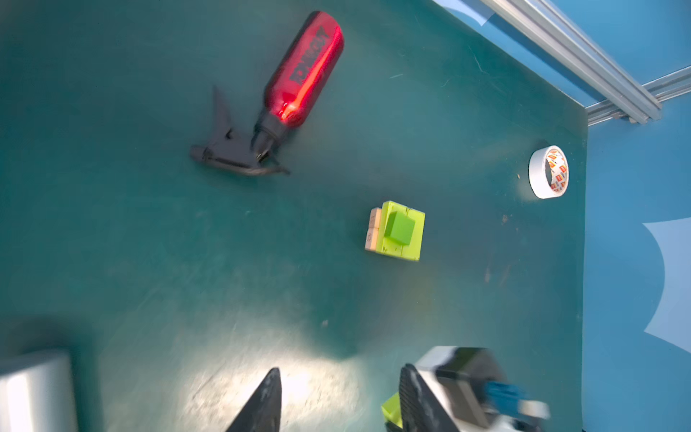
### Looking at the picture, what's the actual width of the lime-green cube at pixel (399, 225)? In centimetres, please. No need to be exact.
3

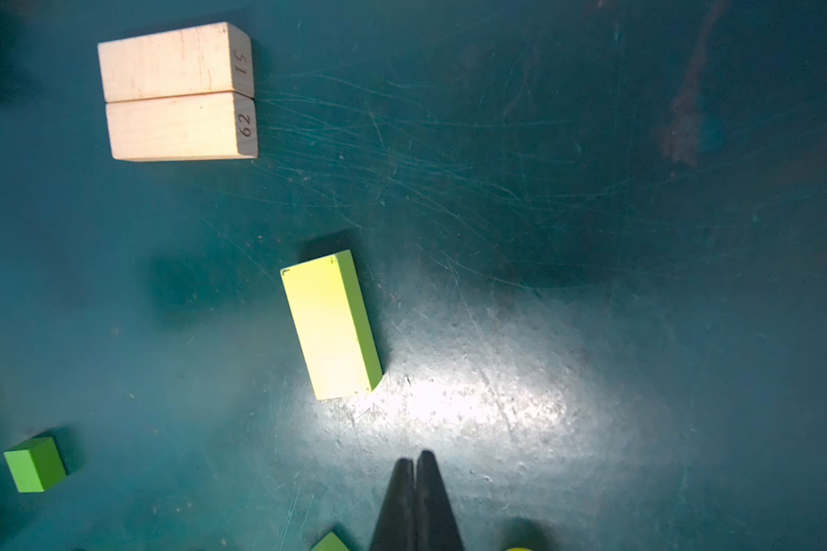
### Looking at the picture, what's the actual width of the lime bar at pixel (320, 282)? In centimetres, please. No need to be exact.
3

